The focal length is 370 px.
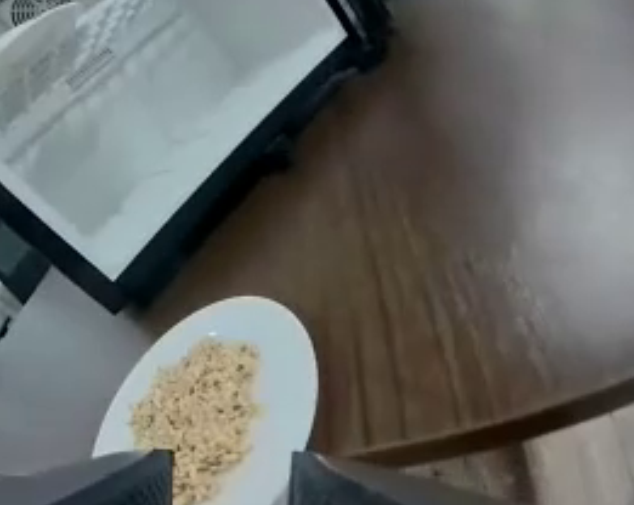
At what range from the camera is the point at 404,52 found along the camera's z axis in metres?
0.427

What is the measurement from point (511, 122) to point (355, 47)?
0.267 meters

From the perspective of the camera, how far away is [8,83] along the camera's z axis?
0.227m

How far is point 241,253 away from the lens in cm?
29.2

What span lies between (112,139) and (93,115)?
42 mm

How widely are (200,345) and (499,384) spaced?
0.160 metres

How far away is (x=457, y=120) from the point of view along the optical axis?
10.46 inches

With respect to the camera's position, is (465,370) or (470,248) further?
(470,248)

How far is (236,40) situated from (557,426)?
563 millimetres

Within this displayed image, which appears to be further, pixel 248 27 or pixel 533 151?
pixel 248 27

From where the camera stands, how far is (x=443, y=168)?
9.27 inches

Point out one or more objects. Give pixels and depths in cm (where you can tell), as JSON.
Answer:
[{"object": "brown table", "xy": [596, 168]}, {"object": "black fridge", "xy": [59, 27], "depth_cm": 24.1}]

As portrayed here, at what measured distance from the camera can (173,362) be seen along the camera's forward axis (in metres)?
0.207

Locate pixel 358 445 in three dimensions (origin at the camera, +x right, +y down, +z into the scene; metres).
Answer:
(0.019, 0.076, 0.137)

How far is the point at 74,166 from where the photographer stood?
404 millimetres

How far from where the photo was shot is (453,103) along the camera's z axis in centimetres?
28.7

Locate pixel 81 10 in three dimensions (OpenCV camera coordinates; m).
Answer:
(-0.197, -0.224, 0.255)

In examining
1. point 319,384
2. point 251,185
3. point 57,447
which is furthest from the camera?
point 251,185
